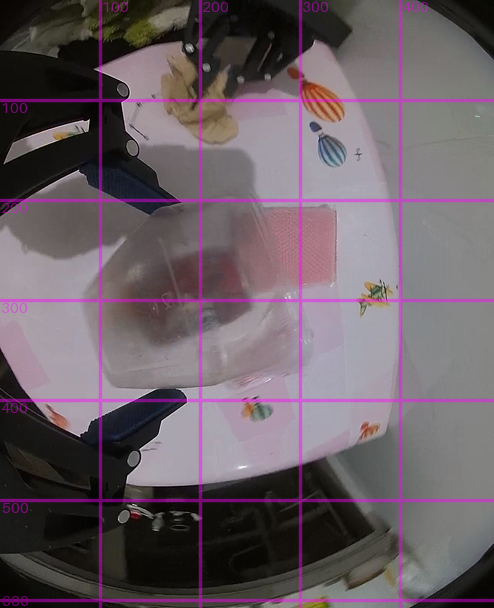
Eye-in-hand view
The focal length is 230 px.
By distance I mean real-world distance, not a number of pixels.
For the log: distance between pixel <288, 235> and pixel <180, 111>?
16.3 cm.

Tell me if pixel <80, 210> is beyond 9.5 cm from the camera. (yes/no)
Yes.

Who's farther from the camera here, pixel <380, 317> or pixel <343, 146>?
Pixel <380, 317>.

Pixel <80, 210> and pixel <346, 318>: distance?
33.8 cm.

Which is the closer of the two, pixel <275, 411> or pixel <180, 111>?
Pixel <180, 111>.

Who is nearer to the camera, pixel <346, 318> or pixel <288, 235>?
Pixel <288, 235>.

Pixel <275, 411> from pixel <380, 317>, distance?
20.6 cm.

